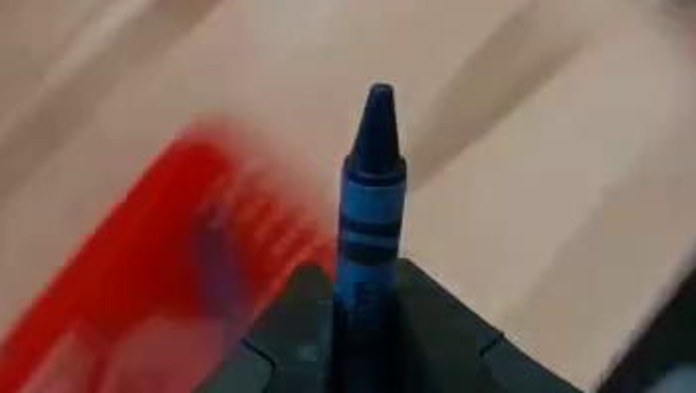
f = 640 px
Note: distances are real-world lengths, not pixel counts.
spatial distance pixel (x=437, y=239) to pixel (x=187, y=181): 10 centimetres.
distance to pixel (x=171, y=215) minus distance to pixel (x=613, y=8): -6 centimetres.
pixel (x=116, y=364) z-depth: 21 centimetres.
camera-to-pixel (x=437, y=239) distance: 25 centimetres.
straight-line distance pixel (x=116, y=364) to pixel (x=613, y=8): 24 centimetres.
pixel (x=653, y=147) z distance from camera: 29 centimetres.
